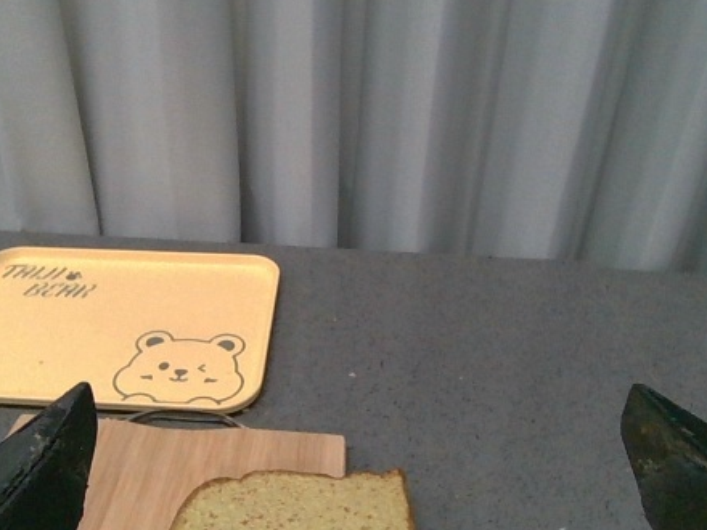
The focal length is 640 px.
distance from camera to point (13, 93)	60.7 centimetres.
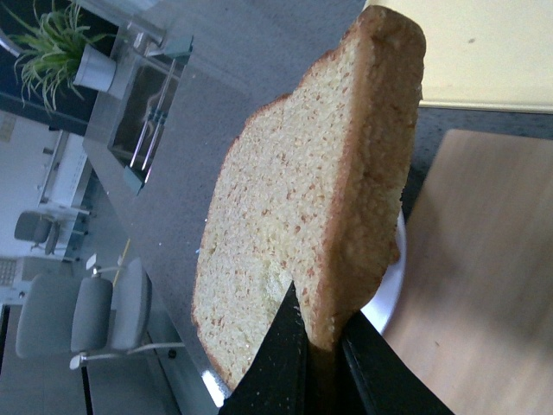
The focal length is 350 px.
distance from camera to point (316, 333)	7.3 centimetres.
